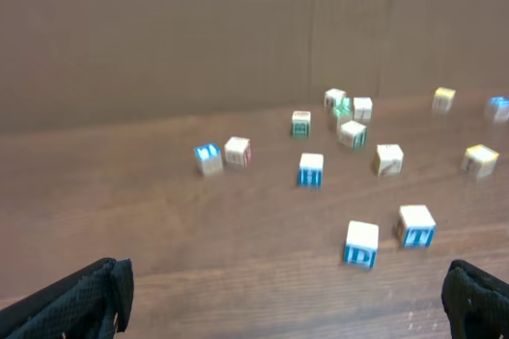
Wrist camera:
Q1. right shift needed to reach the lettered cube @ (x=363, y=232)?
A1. yep

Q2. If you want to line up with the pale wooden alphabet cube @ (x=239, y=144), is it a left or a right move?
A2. left

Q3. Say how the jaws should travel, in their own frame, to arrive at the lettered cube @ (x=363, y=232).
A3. right 8.8 cm, down 12.4 cm and forward 18.1 cm

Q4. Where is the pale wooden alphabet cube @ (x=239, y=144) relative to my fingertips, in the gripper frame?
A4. left 5.4 cm, down 10.5 cm and forward 36.3 cm

